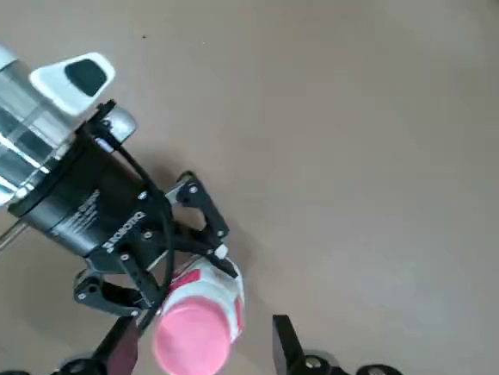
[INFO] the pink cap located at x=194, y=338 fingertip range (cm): 0.9
